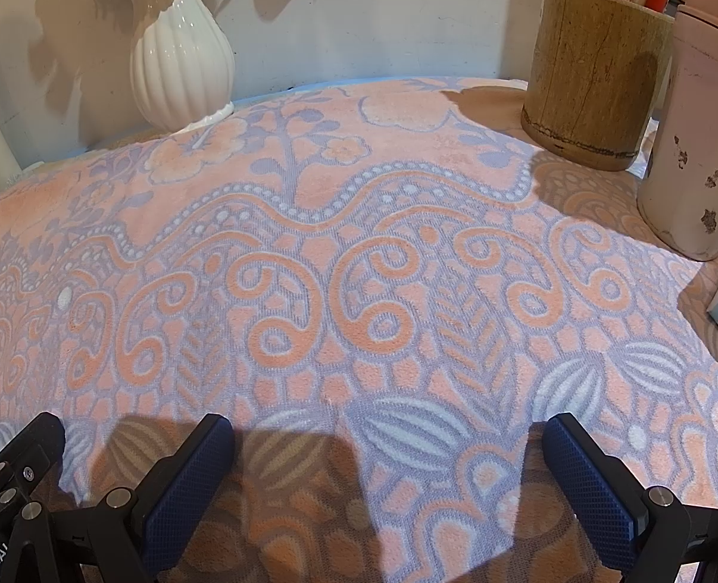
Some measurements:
Which one's further back, the surface at 365,515 or the surface at 211,94?
The surface at 211,94
How much distance separates the camera from the surface at 227,366?
Approximately 124 millimeters
Which is the closer of the two, the surface at 670,264 or the surface at 407,558?
The surface at 407,558
